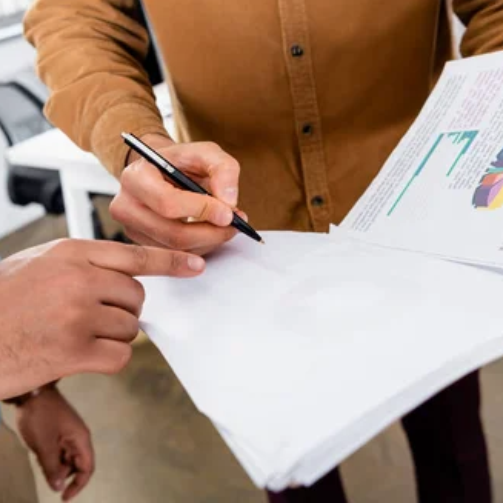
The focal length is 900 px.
Calculate the distance from the dark pen at (182, 180) to the white document sheet at (331, 339). I need it in cm.
Answer:
17.2 centimetres
Do you know how wide the dark pen at (182, 180) is? I need it in cm.
Answer:
0.9 centimetres
How long is the dark pen at (182, 180) physically? I need it in cm.
Answer:
12.5 centimetres
For the dark pen at (182, 180) and the white document sheet at (331, 339), whose distance to the camera is larger?
Answer:
The dark pen
